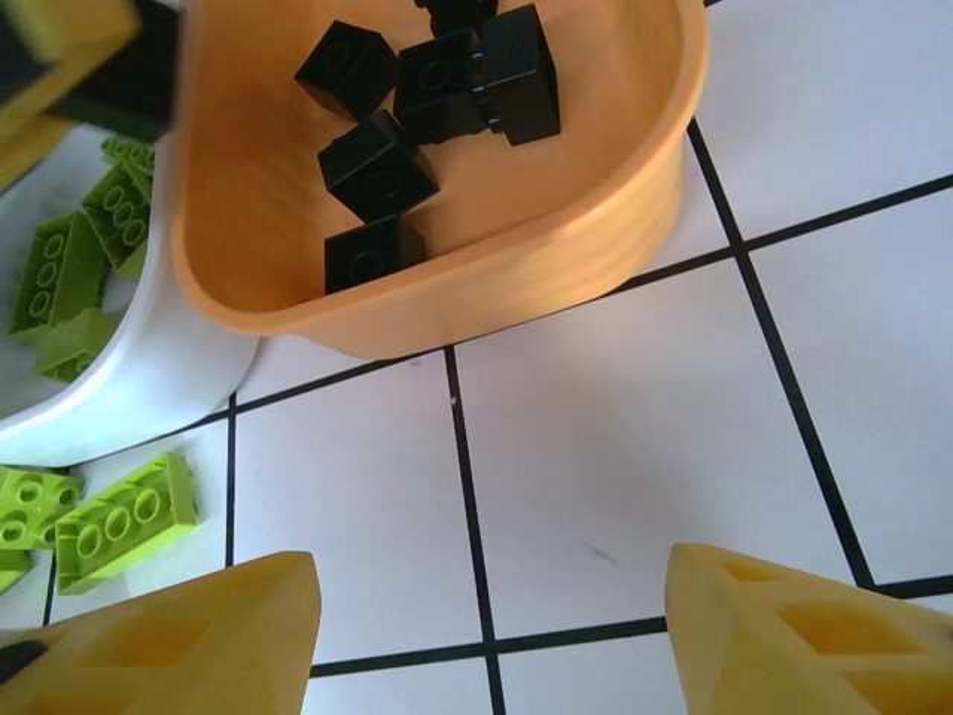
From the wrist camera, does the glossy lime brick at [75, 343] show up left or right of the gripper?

Left.

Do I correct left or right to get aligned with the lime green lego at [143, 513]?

Left.

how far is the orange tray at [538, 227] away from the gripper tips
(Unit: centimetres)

7.7 centimetres.

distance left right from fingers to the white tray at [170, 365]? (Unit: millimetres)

Left 108 millimetres.

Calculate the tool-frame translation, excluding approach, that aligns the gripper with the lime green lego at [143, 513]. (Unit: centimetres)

Left 13.4 centimetres and down 8.3 centimetres.

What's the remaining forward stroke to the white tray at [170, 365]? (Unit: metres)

0.112 metres.

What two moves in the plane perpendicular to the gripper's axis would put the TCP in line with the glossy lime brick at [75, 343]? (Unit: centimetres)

Left 16.9 centimetres and down 2.8 centimetres.

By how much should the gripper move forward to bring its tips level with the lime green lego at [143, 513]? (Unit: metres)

0.111 metres.

